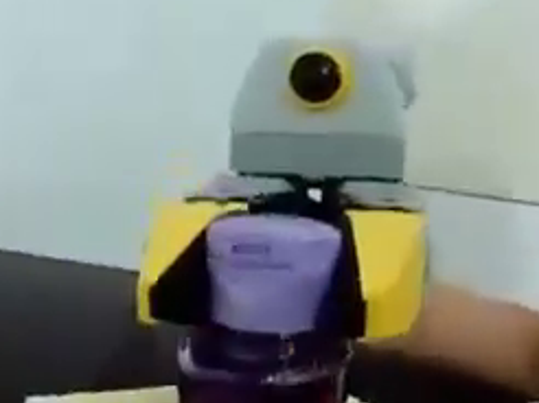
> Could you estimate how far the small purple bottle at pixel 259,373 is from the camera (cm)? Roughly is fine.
8
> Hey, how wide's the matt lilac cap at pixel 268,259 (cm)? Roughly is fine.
2
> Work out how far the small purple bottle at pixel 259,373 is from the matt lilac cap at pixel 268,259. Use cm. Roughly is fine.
2
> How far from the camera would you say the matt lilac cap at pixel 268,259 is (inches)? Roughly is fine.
3
